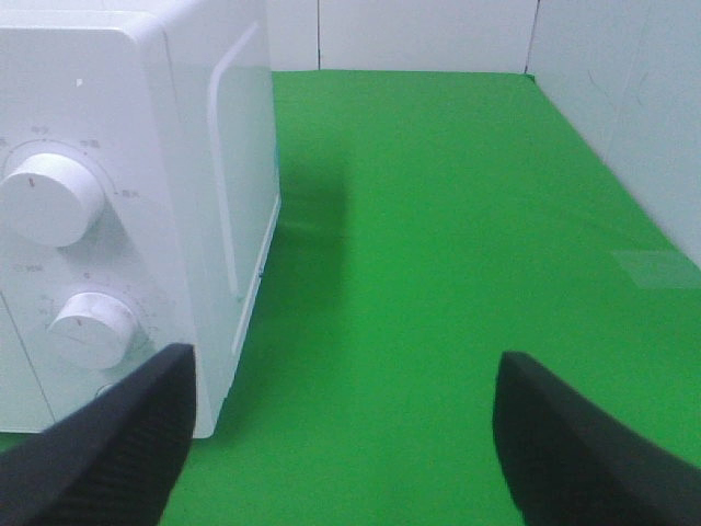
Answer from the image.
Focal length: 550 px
[INFO] depth gap the white wall at x=613, y=89 vs the microwave at x=131, y=164: 43.2 cm
[INFO] the spot at pixel x=10, y=328 depth: 28.8 cm
[INFO] front-most of the spot at pixel x=391, y=395, the spot at pixel x=338, y=323: the spot at pixel x=391, y=395
[INFO] which nearer the spot at pixel x=232, y=305 or the spot at pixel x=686, y=141: the spot at pixel x=232, y=305
[INFO] the spot at pixel x=427, y=123 distance to camera: 80.0 cm
[INFO] the spot at pixel x=220, y=45 camera range: 32.1 cm
